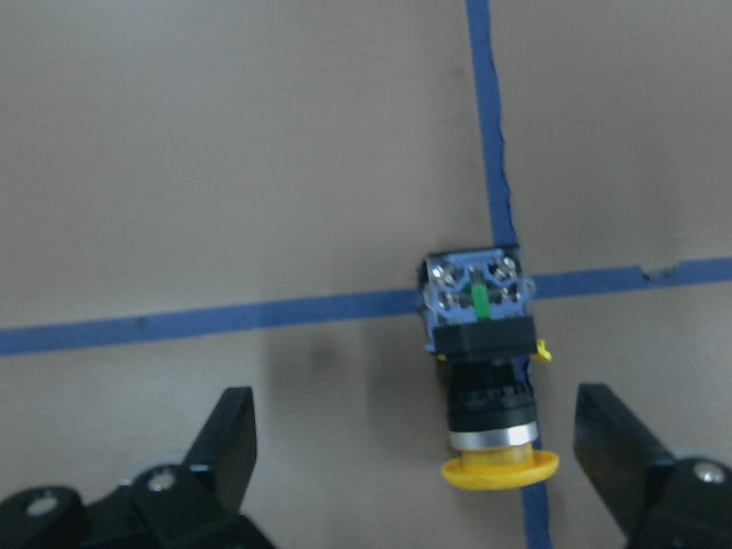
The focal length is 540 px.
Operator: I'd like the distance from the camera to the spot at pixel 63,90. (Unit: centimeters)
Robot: 20.5 centimeters.
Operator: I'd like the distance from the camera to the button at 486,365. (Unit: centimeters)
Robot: 17.6 centimeters.
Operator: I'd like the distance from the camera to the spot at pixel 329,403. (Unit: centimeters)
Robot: 19.8 centimeters.
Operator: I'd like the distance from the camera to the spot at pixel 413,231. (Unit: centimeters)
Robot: 20.8 centimeters.
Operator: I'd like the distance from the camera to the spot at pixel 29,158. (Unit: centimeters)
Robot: 20.1 centimeters.
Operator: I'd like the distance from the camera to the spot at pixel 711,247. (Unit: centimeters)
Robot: 21.6 centimeters.
